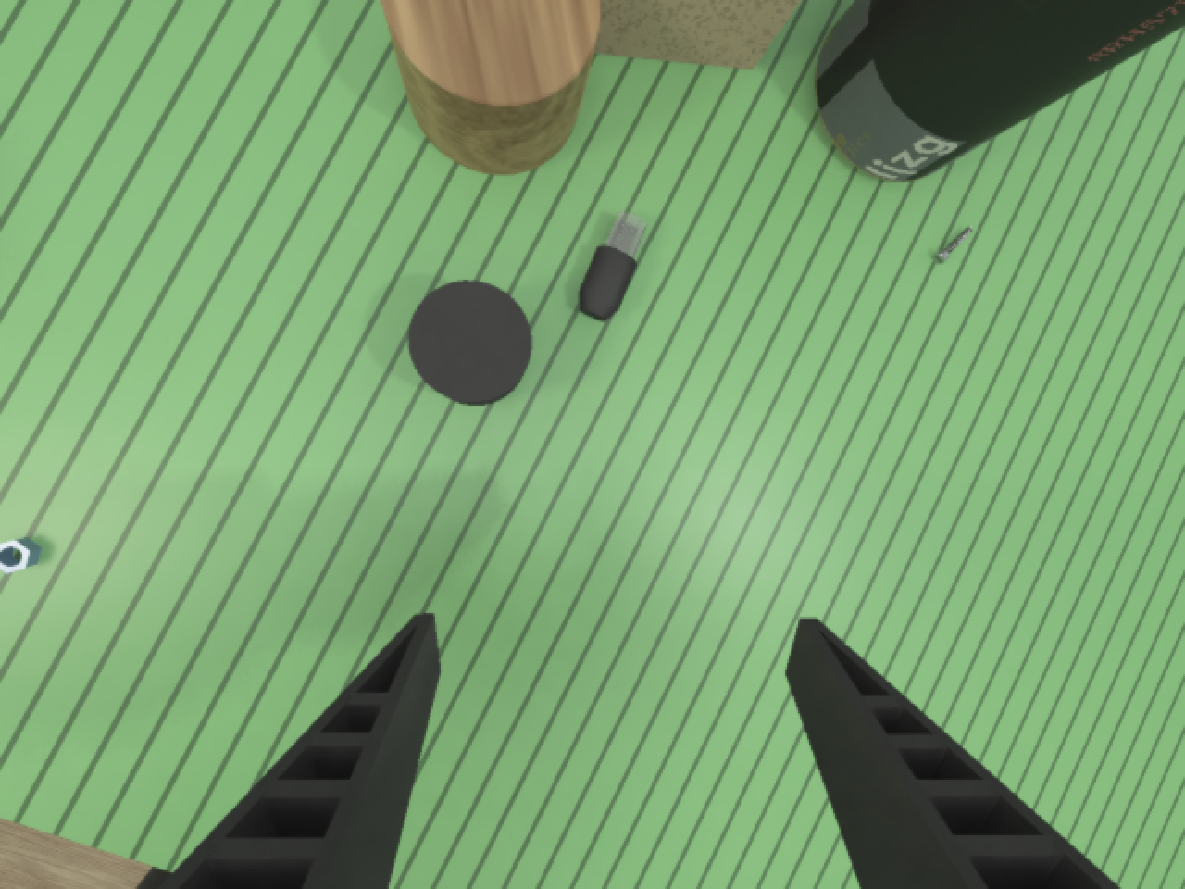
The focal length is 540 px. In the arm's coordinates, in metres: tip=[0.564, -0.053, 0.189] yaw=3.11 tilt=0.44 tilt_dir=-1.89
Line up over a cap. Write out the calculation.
Cap: at (471, 341)
Going straight down, the gripper lands at: (561, 542)
Gap right in the picture ~ -0.034 m
Gap up in the picture ~ 0.072 m
Picture right, in the arm's axes = (cos(yaw), sin(yaw)) = (cos(3.11), sin(3.11)) = (-1.000, 0.032)
Picture up, in the arm's axes = (-sin(yaw), cos(yaw)) = (-0.032, -1.000)
Move = gap right * picture right + gap up * picture up = -0.034 * (-1.000, 0.032) + 0.072 * (-0.032, -1.000) = (0.032, -0.073) m
Goal = tip + move = (0.564, -0.053) + (0.032, -0.073) = (0.596, -0.126) m
Distance to move = sqrt(0.032**2 + (-0.073)**2) = 0.080 m
Lined up before moving (within 0.02 m)? 0.080 >= 0.02, so no
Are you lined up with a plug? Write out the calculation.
Plug: at (611, 269)
Going straight down, the gripper lands at: (561, 542)
Gap right in the picture ~ 0.015 m
Gap up in the picture ~ 0.104 m
Picture right, in the arm's axes = (cos(yaw), sin(yaw)) = (cos(3.11), sin(3.11)) = (-1.000, 0.032)
Picture up, in the arm's axes = (-sin(yaw), cos(yaw)) = (-0.032, -1.000)
Move = gap right * picture right + gap up * picture up = 0.015 * (-1.000, 0.032) + 0.104 * (-0.032, -1.000) = (-0.018, -0.104) m
Goal = tip + move = (0.564, -0.053) + (-0.018, -0.104) = (0.546, -0.157) m
Distance to move = sqrt((-0.018)**2 + (-0.104)**2) = 0.106 m
Lined up (within 0.02 m)? 0.106 >= 0.02, so no
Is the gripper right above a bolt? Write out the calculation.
Bolt: at (950, 247)
Going straight down, the gripper lands at: (561, 542)
Gap right in the picture ~ 0.164 m
Gap up in the picture ~ 0.126 m
Picture right, in the arm's axes = (cos(yaw), sin(yaw)) = (cos(3.11), sin(3.11)) = (-1.000, 0.032)
Picture up, in the arm's axes = (-sin(yaw), cos(yaw)) = (-0.032, -1.000)
Move = gap right * picture right + gap up * picture up = 0.164 * (-1.000, 0.032) + 0.126 * (-0.032, -1.000) = (-0.168, -0.121) m
Goal = tip + move = (0.564, -0.053) + (-0.168, -0.121) = (0.396, -0.174) m
Distance to move = sqrt((-0.168)**2 + (-0.121)**2) = 0.207 m
Lined up (within 0.02 m)? 0.207 >= 0.02, so no
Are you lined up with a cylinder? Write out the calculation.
Cylinder: at (495, 75)
Going straight down, the gripper lands at: (561, 542)
Gap right in the picture ~ -0.028 m
Gap up in the picture ~ 0.147 m
Picture right, in the arm's axes = (cos(yaw), sin(yaw)) = (cos(3.11), sin(3.11)) = (-1.000, 0.032)
Picture up, in the arm's axes = (-sin(yaw), cos(yaw)) = (-0.032, -1.000)
Move = gap right * picture right + gap up * picture up = -0.028 * (-1.000, 0.032) + 0.147 * (-0.032, -1.000) = (0.023, -0.148) m
Goal = tip + move = (0.564, -0.053) + (0.023, -0.148) = (0.587, -0.201) m
Distance to move = sqrt(0.023**2 + (-0.148)**2) = 0.150 m
Lined up (within 0.02 m)? 0.150 >= 0.02, so no
